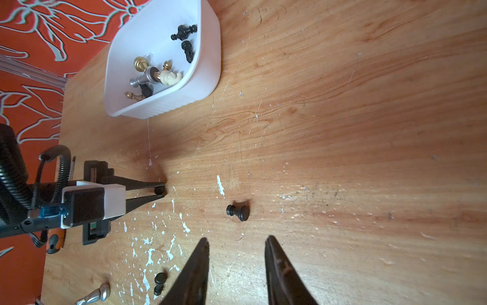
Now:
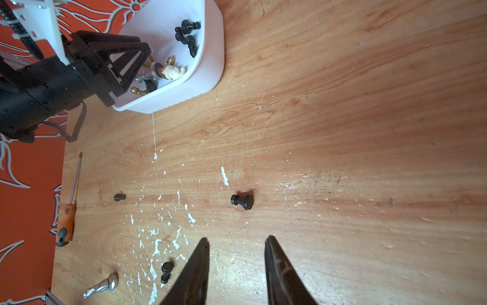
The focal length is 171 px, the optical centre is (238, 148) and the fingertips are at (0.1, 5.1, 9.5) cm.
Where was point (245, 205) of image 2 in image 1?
[241, 216]
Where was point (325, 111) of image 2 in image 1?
[322, 122]
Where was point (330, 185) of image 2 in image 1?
[328, 197]
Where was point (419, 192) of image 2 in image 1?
[418, 207]
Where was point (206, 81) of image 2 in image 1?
[202, 87]
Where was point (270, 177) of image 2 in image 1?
[267, 187]
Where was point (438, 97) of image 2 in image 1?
[436, 110]
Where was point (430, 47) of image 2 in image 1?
[428, 59]
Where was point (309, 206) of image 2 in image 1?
[306, 218]
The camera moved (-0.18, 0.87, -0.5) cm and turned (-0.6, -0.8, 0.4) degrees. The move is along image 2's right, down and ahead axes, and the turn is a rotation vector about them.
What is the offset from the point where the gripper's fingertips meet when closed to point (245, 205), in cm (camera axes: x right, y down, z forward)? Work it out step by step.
Match in image 1: (241, 216)
Lens distortion: small
Without the rotation = (241, 216) rotated by (0.6, 0.8, -0.4) degrees = (244, 214)
Shift in y = 214 - 205 = 9 px, too small to triangulate
Depth by eye: about 21.3 cm
Right of the camera: about 1.0 cm
Down from the camera: about 6.6 cm
Offset = (right, down, depth) - fingertips = (1.0, 6.6, 21.3) - (0.1, 5.1, 9.5) = (0.9, 1.5, 11.8) cm
Would closing now pinch that exact spot? no
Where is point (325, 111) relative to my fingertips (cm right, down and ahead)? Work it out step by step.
Match in image 1: (322, 122)
Lens distortion: small
Without the rotation = (322, 122) rotated by (0.6, 0.8, -0.4) degrees = (325, 119)
Shift in y = 119 - 111 = 8 px, too small to triangulate
Depth by eye: about 19.1 cm
Right of the camera: about 9.8 cm
Down from the camera: about -3.8 cm
Offset = (right, down, depth) - fingertips = (9.8, -3.8, 19.1) - (0.1, 5.1, 9.5) = (9.7, -8.9, 9.6) cm
Would closing now pinch that exact spot? no
